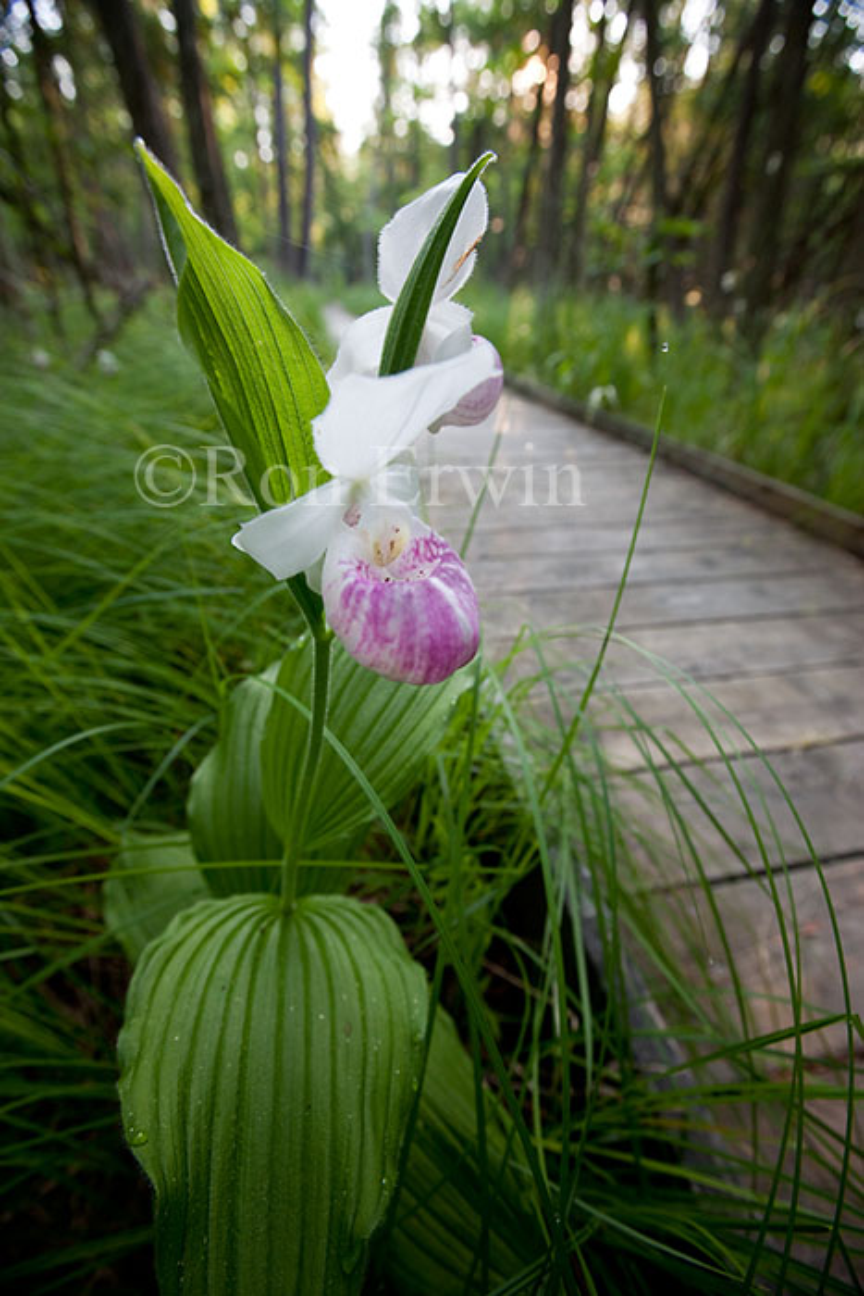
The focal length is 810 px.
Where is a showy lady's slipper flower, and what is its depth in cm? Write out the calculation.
Pixel: (378, 537)
Edges: (374, 378), (389, 678)
Size in the image = √((389 − 374)² + (678 − 378)²) = 300 px
Physical size ≈ 8.2 cm
Depth = focal length × physical size ÷ size in the image = 810 × 8.2 ÷ 300 = 22.1 cm
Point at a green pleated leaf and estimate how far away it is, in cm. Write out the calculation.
Pixel: (243, 345)
Edges: (139, 141), (306, 489)
Size in the image = √((306 − 139)² + (489 − 141)²) = 386 px
Physical size ≈ 11.1 cm
Depth = focal length × physical size ÷ size in the image = 810 × 11.1 ÷ 386 = 23.3 cm
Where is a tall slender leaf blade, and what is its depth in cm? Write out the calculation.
Pixel: (424, 280)
Edges: (385, 373), (483, 154)
Size in the image = √((483 − 385)² + (373 − 154)²) = 240 px
Physical size ≈ 6.3 cm
Depth = focal length × physical size ÷ size in the image = 810 × 6.3 ÷ 240 = 21.3 cm
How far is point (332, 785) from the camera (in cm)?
31.2
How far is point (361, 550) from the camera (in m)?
0.23
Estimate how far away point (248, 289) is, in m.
0.23
